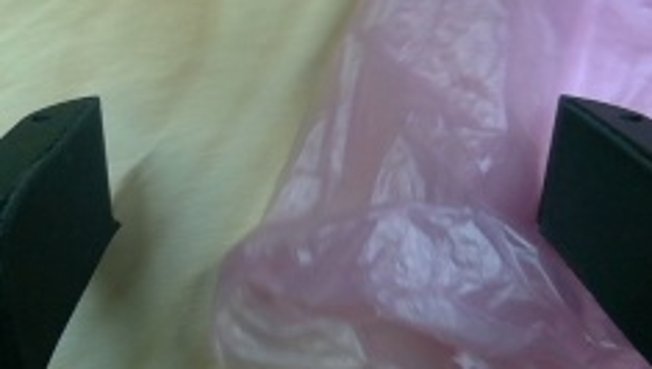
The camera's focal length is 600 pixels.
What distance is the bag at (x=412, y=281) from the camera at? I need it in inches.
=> Roughly 3.4in from the viewpoint.
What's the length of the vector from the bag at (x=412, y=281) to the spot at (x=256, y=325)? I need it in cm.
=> It comes to 2.3cm.
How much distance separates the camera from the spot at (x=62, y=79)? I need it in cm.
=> That's 11.0cm.
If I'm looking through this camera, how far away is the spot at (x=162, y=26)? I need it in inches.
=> 4.5in or so.
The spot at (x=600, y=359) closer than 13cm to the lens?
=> yes
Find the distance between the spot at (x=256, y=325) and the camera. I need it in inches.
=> 3.4in from the camera.
